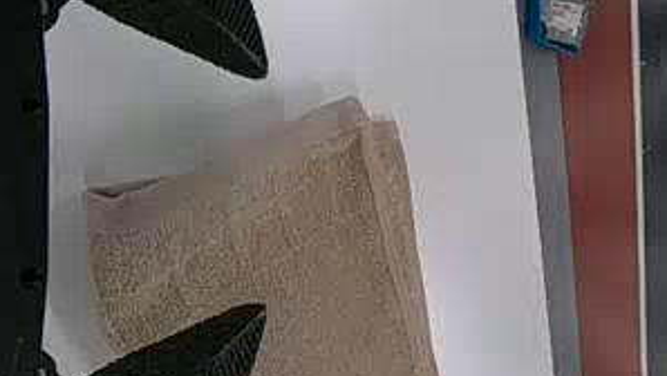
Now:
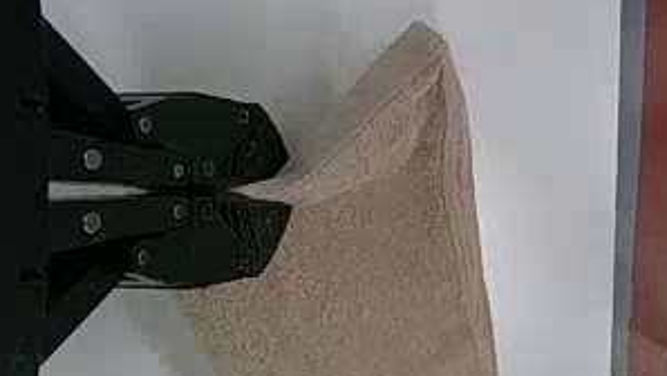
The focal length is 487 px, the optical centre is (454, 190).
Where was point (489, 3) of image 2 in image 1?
[405, 88]
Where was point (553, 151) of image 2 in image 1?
[478, 217]
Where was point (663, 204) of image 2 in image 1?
[599, 266]
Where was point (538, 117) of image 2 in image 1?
[460, 187]
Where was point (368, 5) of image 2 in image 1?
[294, 95]
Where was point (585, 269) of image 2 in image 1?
[521, 329]
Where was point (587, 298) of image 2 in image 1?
[527, 358]
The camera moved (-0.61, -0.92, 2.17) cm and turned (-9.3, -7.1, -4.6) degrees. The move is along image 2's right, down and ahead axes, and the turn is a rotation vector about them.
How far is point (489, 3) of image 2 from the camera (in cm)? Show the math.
In image 1: (405, 88)
Lens distortion: small
With the camera's turn undone = (405, 88) rotated by (9.3, 7.1, 4.6) degrees = (477, 1)
Disparity in x = 477 − 489 = -12 px
Pixels from centre = 477 − 454 = 23 px
Depth = (focal length × move right − pixels from centre × move ahead) ÷ disparity = (487 × (-0.61) − 23 × 2.17) ÷ (-12) = (-297.07 − 49.91) ÷ (-12) = -346.98 ÷ (-12) = 28.9 cm
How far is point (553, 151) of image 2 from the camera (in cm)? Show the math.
In image 1: (478, 217)
Lens distortion: small
With the camera's turn undone = (478, 217) rotated by (9.3, 7.1, 4.6) degrees = (540, 142)
Disparity in x = 540 − 553 = -13 px
Pixels from centre = 540 − 454 = 86 px
Depth = (focal length × move right − pixels from centre × move ahead) ÷ disparity = (487 × (-0.61) − 86 × 2.17) ÷ (-13) = (-297.07 − 186.62) ÷ (-13) = -483.69 ÷ (-13) = 37.2 cm
